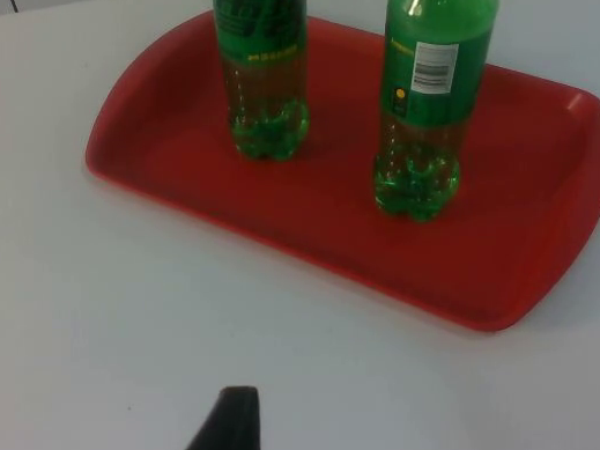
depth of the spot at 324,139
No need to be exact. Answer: 57 centimeters
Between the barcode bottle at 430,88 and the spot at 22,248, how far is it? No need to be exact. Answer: 30 centimeters
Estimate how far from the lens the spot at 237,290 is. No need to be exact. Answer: 48 centimeters
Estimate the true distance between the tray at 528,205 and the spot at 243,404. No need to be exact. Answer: 45 centimeters
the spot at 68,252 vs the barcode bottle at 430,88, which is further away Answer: the spot at 68,252
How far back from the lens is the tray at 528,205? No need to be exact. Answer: 52 centimeters
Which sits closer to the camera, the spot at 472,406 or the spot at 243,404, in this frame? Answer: the spot at 243,404
